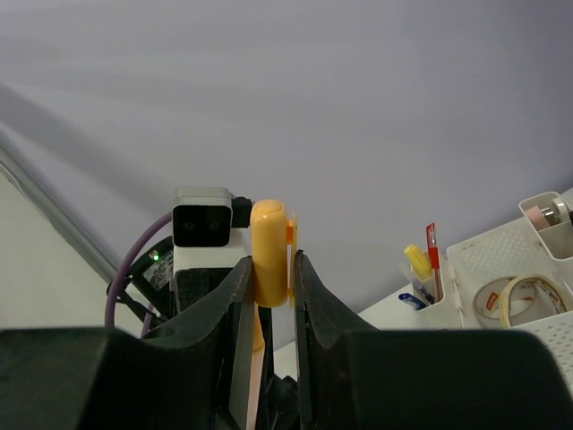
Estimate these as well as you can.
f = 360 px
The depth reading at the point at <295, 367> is 734 mm.
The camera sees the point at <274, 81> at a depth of 651 mm.
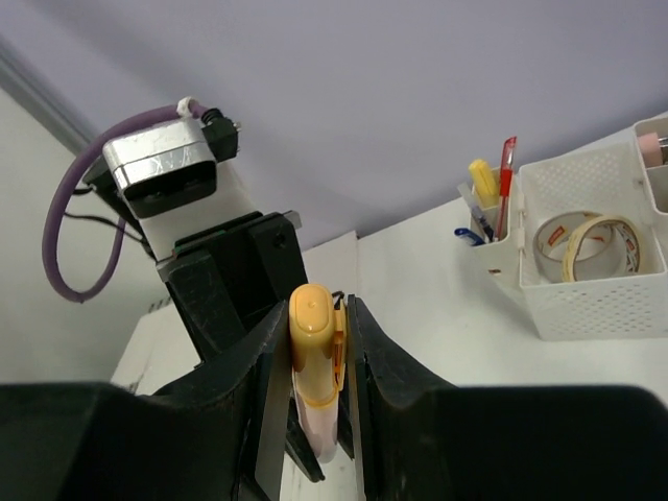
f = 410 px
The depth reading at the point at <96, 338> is 1090 mm.
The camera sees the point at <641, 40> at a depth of 564 mm.
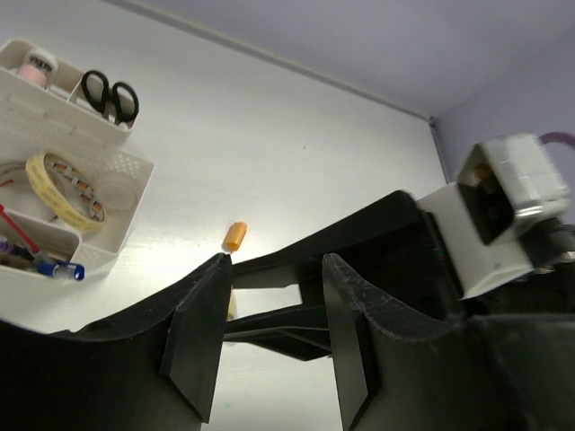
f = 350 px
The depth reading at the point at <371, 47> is 766 mm.
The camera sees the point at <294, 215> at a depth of 616 mm.
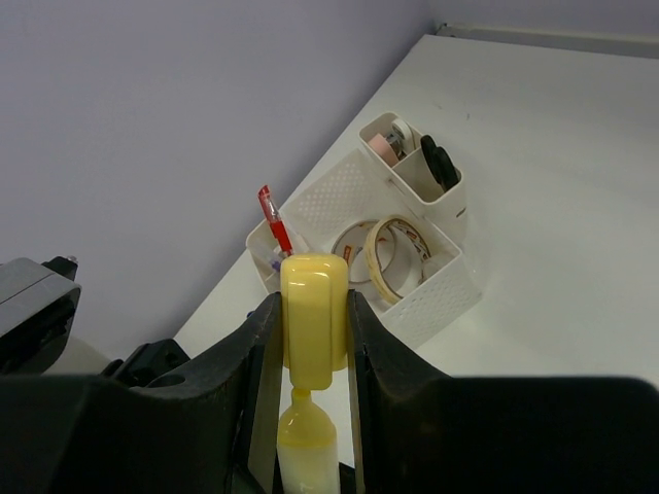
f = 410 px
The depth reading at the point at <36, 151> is 429 mm.
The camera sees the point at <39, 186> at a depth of 445 mm.
